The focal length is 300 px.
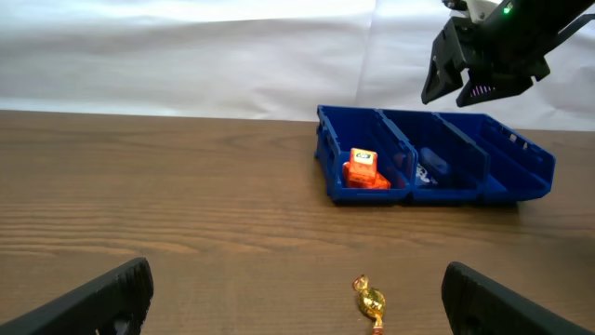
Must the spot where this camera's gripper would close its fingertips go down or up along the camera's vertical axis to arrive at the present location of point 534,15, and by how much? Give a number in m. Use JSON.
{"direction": "up", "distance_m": 0.165}

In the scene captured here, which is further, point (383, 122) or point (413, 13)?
point (413, 13)

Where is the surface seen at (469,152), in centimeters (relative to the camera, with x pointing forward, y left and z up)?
(40.7, -24.2, 2.2)

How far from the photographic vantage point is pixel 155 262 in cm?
29.7

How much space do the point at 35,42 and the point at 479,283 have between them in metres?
0.690

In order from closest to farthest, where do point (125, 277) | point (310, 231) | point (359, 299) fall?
point (125, 277) → point (359, 299) → point (310, 231)

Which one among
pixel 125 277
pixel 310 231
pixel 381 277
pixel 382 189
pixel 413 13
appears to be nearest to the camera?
pixel 125 277

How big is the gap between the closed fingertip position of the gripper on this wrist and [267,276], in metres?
0.210

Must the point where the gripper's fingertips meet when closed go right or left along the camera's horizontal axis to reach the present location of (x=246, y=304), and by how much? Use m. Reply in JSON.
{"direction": "left", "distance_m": 0.039}

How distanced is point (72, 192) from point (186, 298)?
9.02 inches

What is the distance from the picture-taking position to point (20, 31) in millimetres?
497

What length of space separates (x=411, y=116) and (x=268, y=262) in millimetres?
347

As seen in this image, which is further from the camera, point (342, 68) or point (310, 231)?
point (342, 68)

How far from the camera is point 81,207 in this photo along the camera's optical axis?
354 millimetres

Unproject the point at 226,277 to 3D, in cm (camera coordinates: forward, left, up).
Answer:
(28.9, 6.2, -10.5)

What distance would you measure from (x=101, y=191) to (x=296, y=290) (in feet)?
0.917

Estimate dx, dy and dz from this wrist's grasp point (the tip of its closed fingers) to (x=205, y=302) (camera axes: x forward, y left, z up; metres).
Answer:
(0.169, 0.075, -0.083)

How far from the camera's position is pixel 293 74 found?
0.566 metres

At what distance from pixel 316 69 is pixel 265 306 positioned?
0.433m

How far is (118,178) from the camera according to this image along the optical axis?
40.9cm

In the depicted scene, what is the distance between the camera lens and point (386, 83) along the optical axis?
0.590 m

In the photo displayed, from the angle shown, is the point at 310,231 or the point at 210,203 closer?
the point at 310,231

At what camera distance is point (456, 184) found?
0.429 m

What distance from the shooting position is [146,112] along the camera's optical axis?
0.584 m

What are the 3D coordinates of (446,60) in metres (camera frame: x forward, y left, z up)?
(0.333, -0.173, 0.120)

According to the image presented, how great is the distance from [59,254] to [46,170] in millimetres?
174

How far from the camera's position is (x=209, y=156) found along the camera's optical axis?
0.474 m
